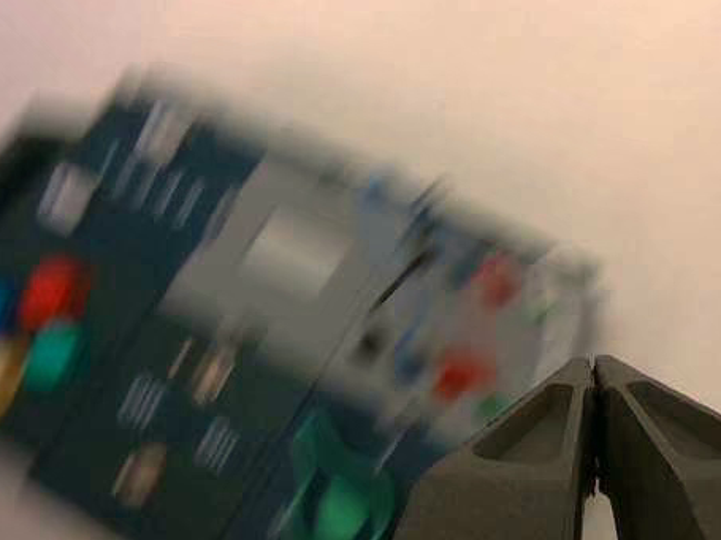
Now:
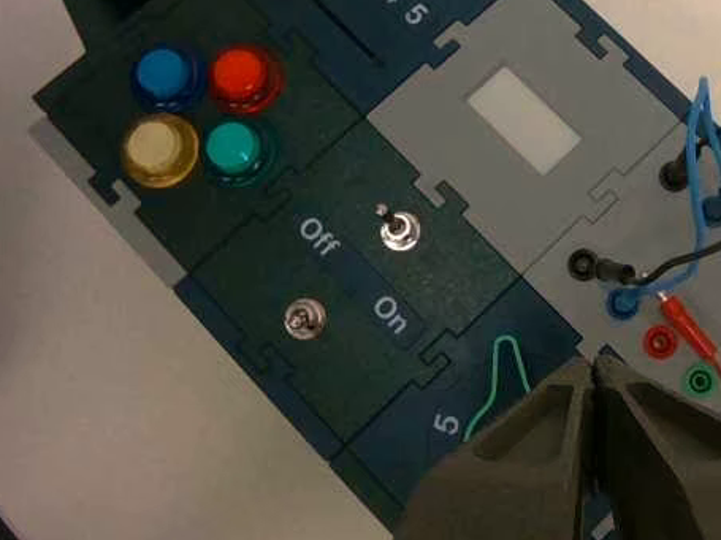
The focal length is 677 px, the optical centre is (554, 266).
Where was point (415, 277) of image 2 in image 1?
[230, 410]
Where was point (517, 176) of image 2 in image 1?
[297, 301]
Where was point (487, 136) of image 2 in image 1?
[266, 279]
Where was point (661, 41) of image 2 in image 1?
[423, 168]
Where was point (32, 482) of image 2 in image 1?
out of view
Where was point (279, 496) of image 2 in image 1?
out of view
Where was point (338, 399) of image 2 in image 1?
[183, 534]
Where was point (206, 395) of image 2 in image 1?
out of view
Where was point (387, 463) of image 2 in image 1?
out of view
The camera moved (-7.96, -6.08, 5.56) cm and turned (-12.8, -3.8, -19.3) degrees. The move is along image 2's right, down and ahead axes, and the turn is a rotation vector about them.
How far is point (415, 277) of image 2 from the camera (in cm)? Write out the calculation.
Same point in image 1: (230, 410)
Lens distortion: small
Corrected for the turn = (230, 410) rotated by (12.8, 3.8, 19.3) degrees = (281, 154)
Parallax in x = 281 - 415 = -134 px
Pixels from centre = 281 - 554 = -273 px
Depth = (focal length * move right - pixels from centre * move ahead) / parallax = (677 * (-7.96) - (-273) * 5.56) / (-134) = (-5388.92 - (-1517.88)) / (-134) = -3871.04 / (-134) = 28.9 cm
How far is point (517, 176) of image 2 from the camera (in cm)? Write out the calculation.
Same point in image 1: (297, 301)
Lens distortion: small
Corrected for the turn = (297, 301) rotated by (12.8, 3.8, 19.3) degrees = (369, 72)
Parallax in x = 369 - 517 = -148 px
Pixels from centre = 369 - 554 = -185 px
Depth = (focal length * move right - pixels from centre * move ahead) / parallax = (677 * (-7.96) - (-185) * 5.56) / (-148) = (-5388.92 - (-1028.6)) / (-148) = -4360.32 / (-148) = 29.5 cm
